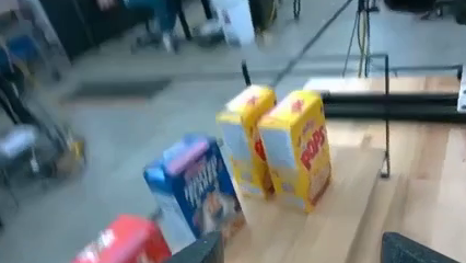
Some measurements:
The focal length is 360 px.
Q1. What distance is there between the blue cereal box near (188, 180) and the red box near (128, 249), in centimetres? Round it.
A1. 10cm

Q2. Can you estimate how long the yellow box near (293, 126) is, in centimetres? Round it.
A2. 13cm

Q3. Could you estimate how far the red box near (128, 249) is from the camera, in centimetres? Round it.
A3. 26cm

